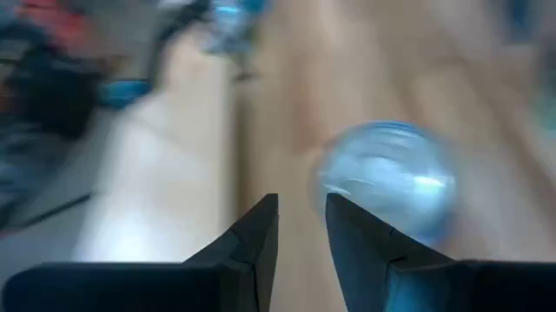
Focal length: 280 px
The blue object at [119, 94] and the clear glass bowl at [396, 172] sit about 44.2 cm from each other.
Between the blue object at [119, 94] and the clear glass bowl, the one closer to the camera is the clear glass bowl.
